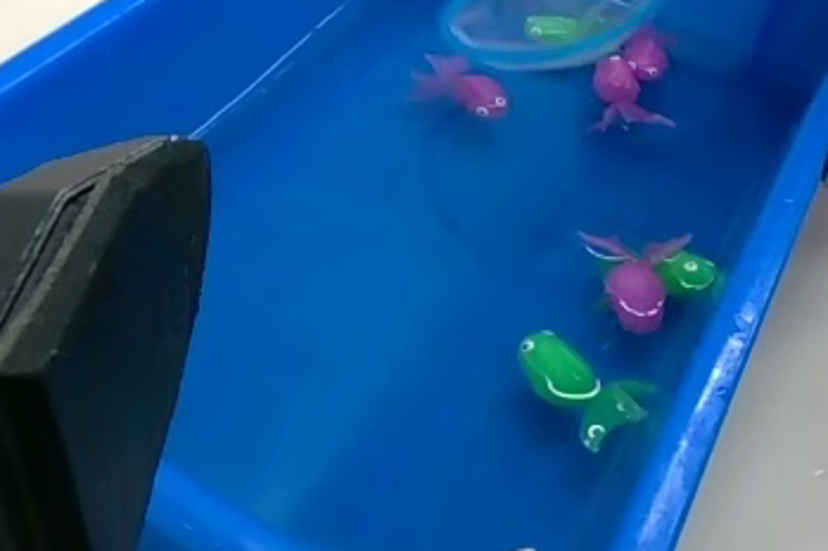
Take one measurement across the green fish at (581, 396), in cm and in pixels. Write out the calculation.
Real size: about 3.2 cm
Edges: (520, 364), (629, 422)
Size in the image = sqrt((629 - 520)^2 + (422 - 364)^2) = 123 px
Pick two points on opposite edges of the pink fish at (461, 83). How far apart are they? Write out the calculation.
Real size: about 3.5 cm
Edges: (421, 71), (507, 98)
Size in the image = sqrt((507 - 421)^2 + (98 - 71)^2) = 90 px
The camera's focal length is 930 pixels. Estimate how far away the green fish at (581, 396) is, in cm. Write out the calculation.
Distance = focal length * real size / size in the image = 930 * 3.2 / 123 = 24.2 cm
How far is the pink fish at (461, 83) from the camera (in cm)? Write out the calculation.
Distance = focal length * real size / size in the image = 930 * 3.5 / 90 = 36.2 cm
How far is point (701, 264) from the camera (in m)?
0.278
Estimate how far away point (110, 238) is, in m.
0.067
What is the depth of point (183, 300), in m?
0.087
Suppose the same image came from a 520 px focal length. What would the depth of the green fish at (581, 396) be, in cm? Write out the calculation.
Distance = focal length * real size / size in the image = 520 * 3.2 / 123 = 13.5 cm
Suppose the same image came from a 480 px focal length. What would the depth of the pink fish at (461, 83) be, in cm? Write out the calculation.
Distance = focal length * real size / size in the image = 480 * 3.5 / 90 = 18.7 cm
